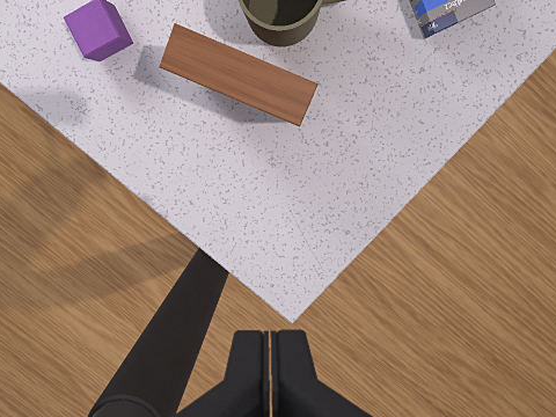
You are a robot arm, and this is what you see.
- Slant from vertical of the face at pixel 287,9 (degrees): 90°
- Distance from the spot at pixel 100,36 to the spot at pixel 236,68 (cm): 16.7 cm
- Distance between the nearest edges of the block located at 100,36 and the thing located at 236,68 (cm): 6.8 cm
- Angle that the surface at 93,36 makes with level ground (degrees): 0°
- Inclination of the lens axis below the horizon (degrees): 78°
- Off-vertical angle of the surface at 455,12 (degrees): 90°
